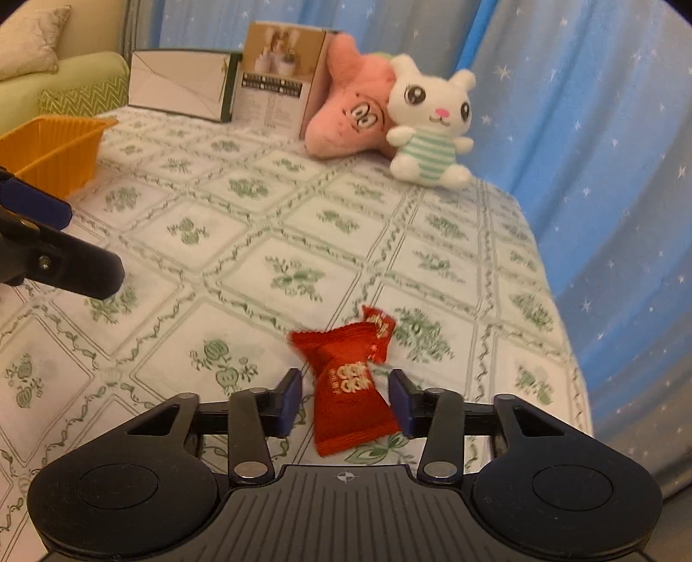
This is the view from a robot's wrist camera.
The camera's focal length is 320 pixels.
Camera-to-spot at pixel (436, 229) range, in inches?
12.5

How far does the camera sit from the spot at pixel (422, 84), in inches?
12.7

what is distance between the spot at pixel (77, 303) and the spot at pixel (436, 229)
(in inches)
12.6

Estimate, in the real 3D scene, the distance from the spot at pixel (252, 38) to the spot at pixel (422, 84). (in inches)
10.1

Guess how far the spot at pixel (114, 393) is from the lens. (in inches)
5.0

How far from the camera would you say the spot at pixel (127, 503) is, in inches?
1.6

